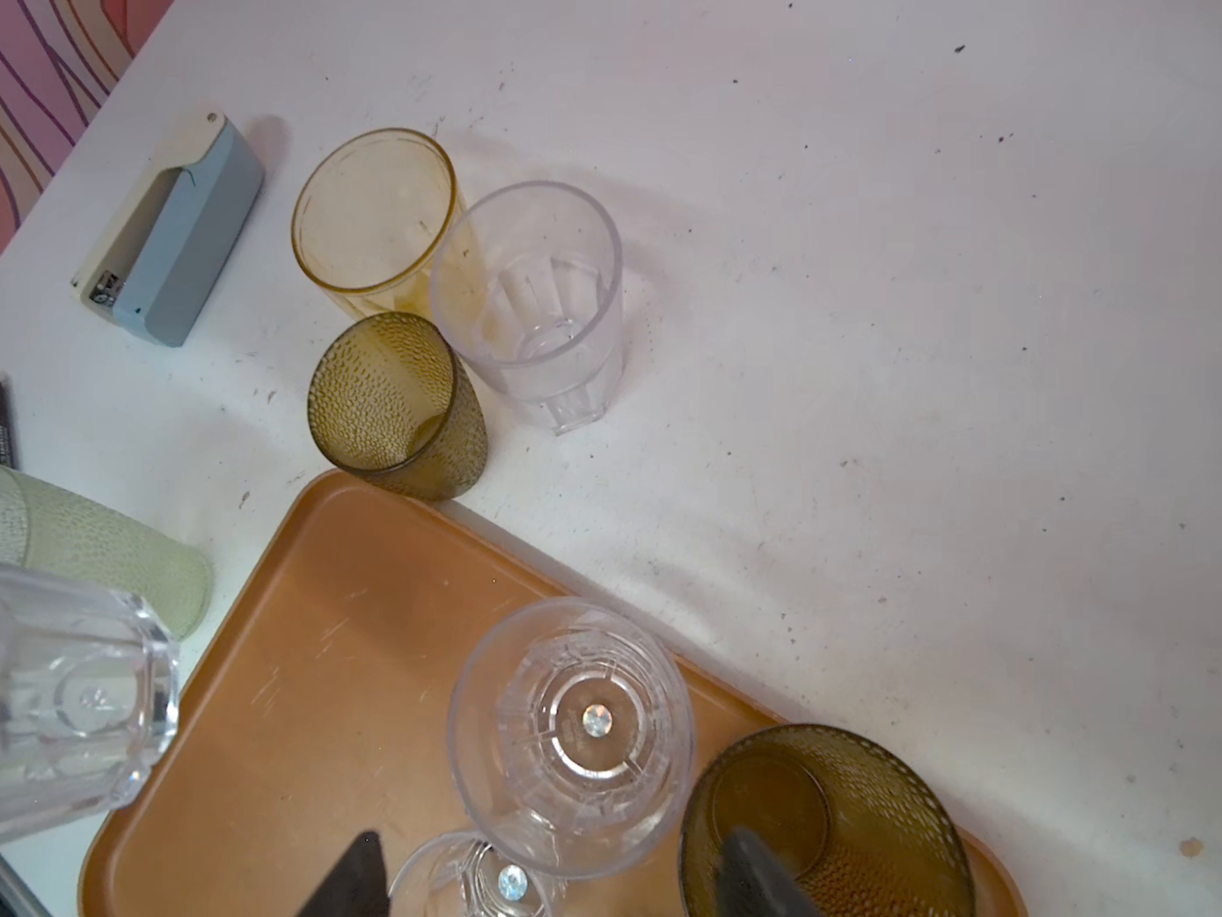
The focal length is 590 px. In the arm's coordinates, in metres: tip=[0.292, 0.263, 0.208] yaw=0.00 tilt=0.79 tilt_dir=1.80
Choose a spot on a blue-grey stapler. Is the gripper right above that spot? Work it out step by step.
Blue-grey stapler: at (145, 280)
Spot straight below the gripper: (630, 768)
Error right in the image ~ -0.289 m
Error up in the image ~ 0.275 m
Image right, in the arm's axes = (cos(yaw), sin(yaw)) = (cos(0.00), sin(0.00)) = (1.000, 0.000)
Image up, in the arm's axes = (-sin(yaw), cos(yaw)) = (0.000, 1.000)
Move = error right * image right + error up * image up = -0.289 * (1.000, 0.000) + 0.275 * (0.000, 1.000) = (-0.289, 0.275) m
Target = tip + move = (0.292, 0.263) + (-0.289, 0.275) = (0.003, 0.538) m
Length of the move = sqrt((-0.289)**2 + 0.275**2) = 0.399 m
Lined up (within 0.02 m)? 0.399 >= 0.02, so no
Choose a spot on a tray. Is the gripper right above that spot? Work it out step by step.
Tray: at (309, 753)
Spot straight below the gripper: (630, 768)
Error right in the image ~ -0.167 m
Error up in the image ~ 0.007 m
Image right, in the arm's axes = (cos(yaw), sin(yaw)) = (cos(0.00), sin(0.00)) = (1.000, 0.000)
Image up, in the arm's axes = (-sin(yaw), cos(yaw)) = (0.000, 1.000)
Move = error right * image right + error up * image up = -0.167 * (1.000, 0.000) + 0.007 * (0.000, 1.000) = (-0.167, 0.007) m
Target = tip + move = (0.292, 0.263) + (-0.167, 0.007) = (0.125, 0.270) m
Length of the move = sqrt((-0.167)**2 + 0.007**2) = 0.167 m
Lined up (within 0.02 m)? 0.167 >= 0.02, so no
